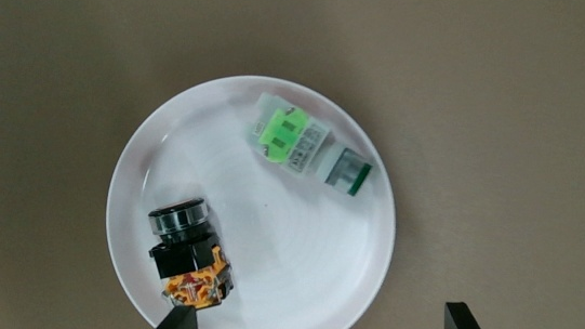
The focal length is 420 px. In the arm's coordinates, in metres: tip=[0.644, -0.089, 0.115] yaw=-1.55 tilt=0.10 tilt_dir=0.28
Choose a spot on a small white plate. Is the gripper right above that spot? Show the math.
Small white plate: pixel (308, 248)
Going straight down, the gripper lands at: (335, 245)
Offset right in the picture ≈ -0.018 m
Offset up in the picture ≈ -0.003 m
Picture right, in the arm's axes = (cos(yaw), sin(yaw)) = (cos(-1.55), sin(-1.55)) = (0.021, -1.000)
Picture up, in the arm's axes = (-sin(yaw), cos(yaw)) = (1.000, 0.021)
Move = offset right · picture right + offset up · picture up = -0.018 · (0.021, -1.000) + (-0.003) · (1.000, 0.021) = (-0.003, 0.018) m
New position = tip + move = (0.644, -0.089) + (-0.003, 0.018) = (0.641, -0.071) m
Length of the move = √((-0.003)² + 0.018²) = 0.018 m
Lined up (within 0.02 m)? 0.018 < 0.02, so yes
